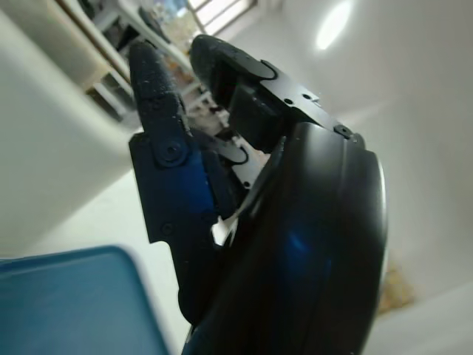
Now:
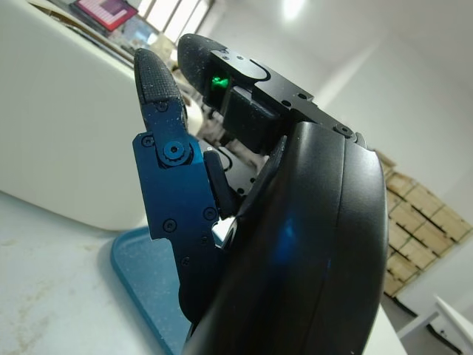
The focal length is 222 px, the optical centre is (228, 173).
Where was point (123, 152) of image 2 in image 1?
[28, 196]
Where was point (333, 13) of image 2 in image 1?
[346, 84]
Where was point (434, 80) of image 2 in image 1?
[411, 176]
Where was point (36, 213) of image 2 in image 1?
out of view
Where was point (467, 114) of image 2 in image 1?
[430, 217]
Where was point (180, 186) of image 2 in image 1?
moved
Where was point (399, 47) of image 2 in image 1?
[391, 136]
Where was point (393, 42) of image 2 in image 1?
[387, 130]
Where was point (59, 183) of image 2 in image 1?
out of view
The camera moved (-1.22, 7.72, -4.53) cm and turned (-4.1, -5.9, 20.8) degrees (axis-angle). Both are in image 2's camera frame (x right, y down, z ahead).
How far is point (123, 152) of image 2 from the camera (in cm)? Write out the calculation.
In image 1: (28, 196)
Lens distortion: small
Without the rotation = (28, 196) rotated by (4.1, 5.9, -20.8) degrees = (84, 238)
Disparity in y = 238 - 152 = 86 px
Pixels from centre = 238 - 173 = 65 px
Depth = (focal length × move down - pixels from centre × move ahead) / disparity = (222 × 7.72 - 65 × (-4.53)) / 86 = (1713.84 - (-294.45)) / 86 = 2008.29 / 86 = 23.4 cm
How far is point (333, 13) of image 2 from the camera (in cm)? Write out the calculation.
In image 1: (346, 84)
Lens distortion: small
Without the rotation = (346, 84) rotated by (4.1, 5.9, -20.8) degrees = (335, 15)
Disparity in x = 335 - 333 = 2 px, too small to triangulate
Depth by eye ≈ 287.6 cm
